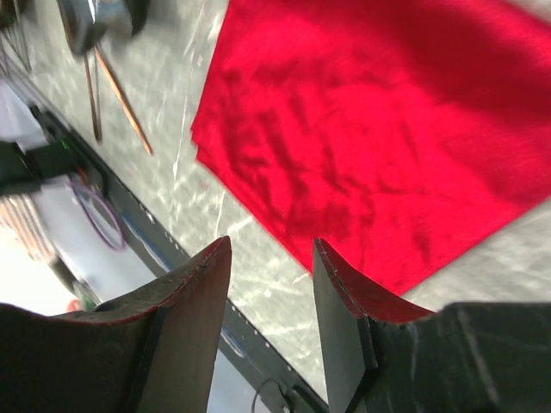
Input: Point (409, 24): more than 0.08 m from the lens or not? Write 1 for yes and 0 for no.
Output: 1
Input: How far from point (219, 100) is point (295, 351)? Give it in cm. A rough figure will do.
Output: Around 28 cm
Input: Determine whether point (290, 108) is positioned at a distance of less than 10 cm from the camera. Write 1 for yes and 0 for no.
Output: 0
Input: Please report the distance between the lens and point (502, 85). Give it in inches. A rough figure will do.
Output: Around 6 in
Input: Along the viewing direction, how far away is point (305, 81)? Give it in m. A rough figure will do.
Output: Around 0.24 m
